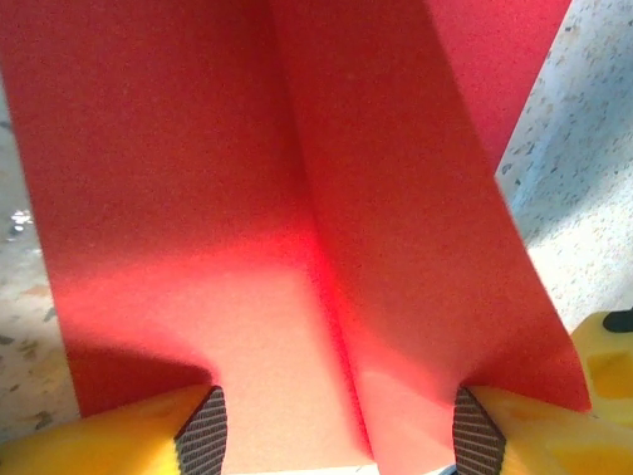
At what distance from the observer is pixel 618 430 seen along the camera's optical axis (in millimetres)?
69

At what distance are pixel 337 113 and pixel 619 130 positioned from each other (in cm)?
14.1

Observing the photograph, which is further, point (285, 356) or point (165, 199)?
point (285, 356)

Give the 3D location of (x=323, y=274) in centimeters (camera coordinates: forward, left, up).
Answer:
(9.4, -0.1, -0.7)

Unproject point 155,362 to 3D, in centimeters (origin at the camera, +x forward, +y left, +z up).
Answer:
(7.9, 2.6, -2.0)

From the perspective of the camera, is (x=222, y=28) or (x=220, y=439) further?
(x=220, y=439)

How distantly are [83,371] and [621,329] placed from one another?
11.4 centimetres

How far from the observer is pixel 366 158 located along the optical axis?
2.71 inches

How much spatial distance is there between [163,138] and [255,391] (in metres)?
0.06

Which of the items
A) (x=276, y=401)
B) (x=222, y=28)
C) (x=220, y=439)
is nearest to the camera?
(x=222, y=28)

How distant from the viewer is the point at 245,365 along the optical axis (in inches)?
3.78

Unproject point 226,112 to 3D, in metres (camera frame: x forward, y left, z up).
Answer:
(0.061, 0.011, 0.016)

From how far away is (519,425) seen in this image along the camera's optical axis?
0.07 m

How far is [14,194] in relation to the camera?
5.1 centimetres

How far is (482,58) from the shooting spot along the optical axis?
0.09 m

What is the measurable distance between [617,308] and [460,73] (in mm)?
444

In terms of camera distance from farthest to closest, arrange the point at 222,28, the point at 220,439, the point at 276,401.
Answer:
the point at 276,401 → the point at 220,439 → the point at 222,28

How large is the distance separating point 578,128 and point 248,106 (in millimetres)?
114

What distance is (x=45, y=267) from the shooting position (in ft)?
0.19

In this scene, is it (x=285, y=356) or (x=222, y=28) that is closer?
(x=222, y=28)

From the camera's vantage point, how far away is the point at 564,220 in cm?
17.9

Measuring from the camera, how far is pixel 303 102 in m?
0.07
